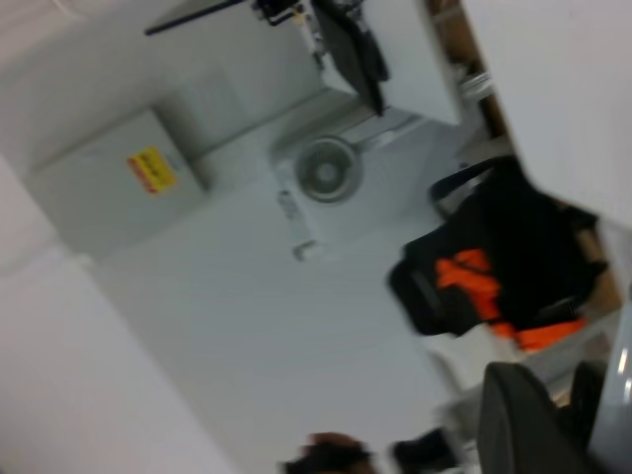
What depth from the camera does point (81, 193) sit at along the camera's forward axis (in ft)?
10.318

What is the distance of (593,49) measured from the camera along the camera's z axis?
511 mm

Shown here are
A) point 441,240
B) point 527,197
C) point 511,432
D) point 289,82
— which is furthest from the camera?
point 289,82

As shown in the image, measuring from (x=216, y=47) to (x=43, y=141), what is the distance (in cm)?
99.7

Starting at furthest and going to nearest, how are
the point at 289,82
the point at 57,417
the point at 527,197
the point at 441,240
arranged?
the point at 57,417 > the point at 289,82 > the point at 441,240 > the point at 527,197

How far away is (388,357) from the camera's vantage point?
11.747 feet

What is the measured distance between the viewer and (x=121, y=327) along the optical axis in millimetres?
3401

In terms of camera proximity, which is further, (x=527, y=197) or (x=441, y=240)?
(x=441, y=240)

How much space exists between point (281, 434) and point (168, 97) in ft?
6.859

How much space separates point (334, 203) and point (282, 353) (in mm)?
989

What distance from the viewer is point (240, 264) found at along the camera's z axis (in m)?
3.342

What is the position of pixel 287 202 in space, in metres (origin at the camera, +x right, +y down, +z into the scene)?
(-0.126, -0.215, 3.255)

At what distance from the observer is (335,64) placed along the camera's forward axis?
76.95 inches

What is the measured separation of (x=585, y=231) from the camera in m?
2.110

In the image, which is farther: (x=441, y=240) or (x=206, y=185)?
(x=206, y=185)

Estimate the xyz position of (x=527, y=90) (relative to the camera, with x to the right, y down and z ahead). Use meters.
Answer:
(0.236, -0.166, 0.659)

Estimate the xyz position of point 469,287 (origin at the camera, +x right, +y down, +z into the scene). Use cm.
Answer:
(65.3, 18.7, 248.3)

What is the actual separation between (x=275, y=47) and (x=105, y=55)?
32.76 inches

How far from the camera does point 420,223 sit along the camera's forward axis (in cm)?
334.1

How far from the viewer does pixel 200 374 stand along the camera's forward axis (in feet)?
11.570

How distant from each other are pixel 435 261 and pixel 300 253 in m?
0.837

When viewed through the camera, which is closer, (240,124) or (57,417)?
(240,124)

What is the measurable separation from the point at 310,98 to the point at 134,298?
146.3 cm
